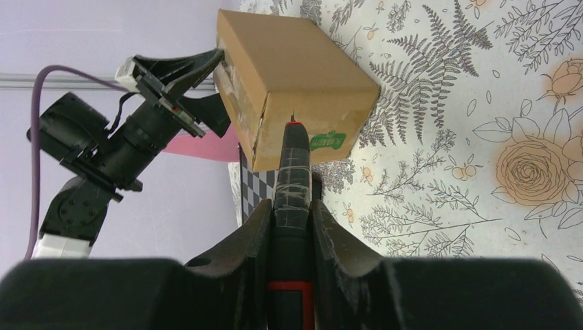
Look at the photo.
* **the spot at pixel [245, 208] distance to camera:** 0.667 m
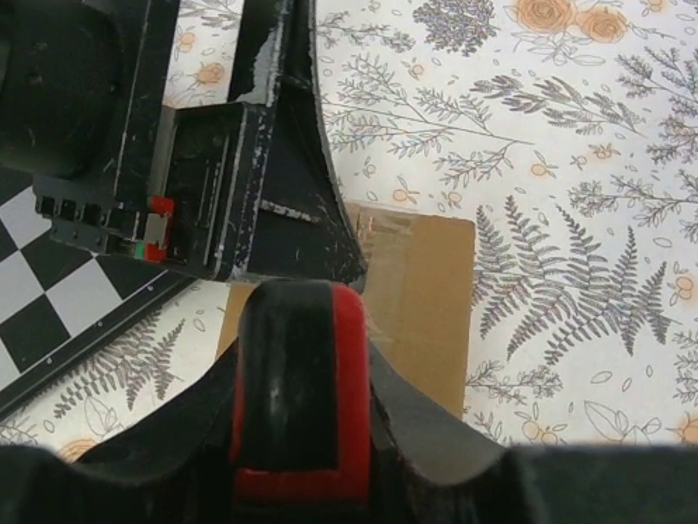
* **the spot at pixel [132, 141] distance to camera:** 0.176 m
